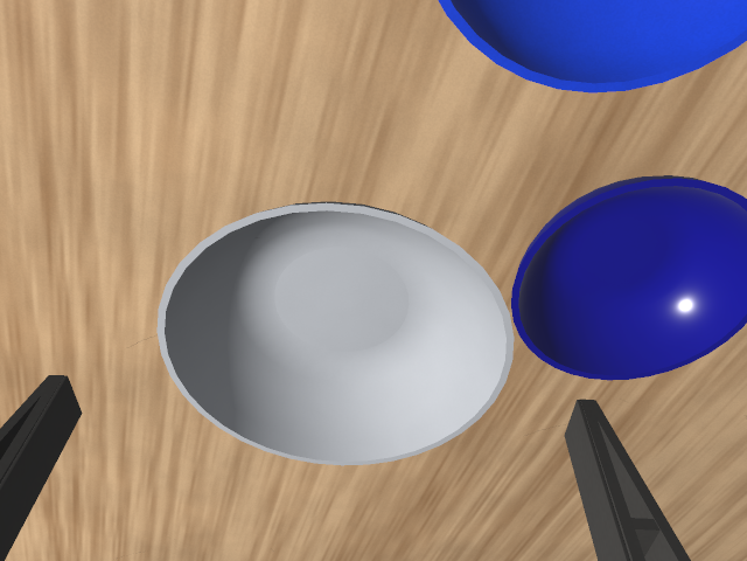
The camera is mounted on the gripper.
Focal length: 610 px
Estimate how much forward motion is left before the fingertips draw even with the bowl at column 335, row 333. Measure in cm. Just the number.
13.2
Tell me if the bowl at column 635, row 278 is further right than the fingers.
Yes
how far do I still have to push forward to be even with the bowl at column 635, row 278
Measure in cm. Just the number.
13.3
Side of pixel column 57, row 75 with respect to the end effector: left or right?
left
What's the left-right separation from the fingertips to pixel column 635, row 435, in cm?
15.2 to the right
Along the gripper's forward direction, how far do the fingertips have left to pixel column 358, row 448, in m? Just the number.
0.102
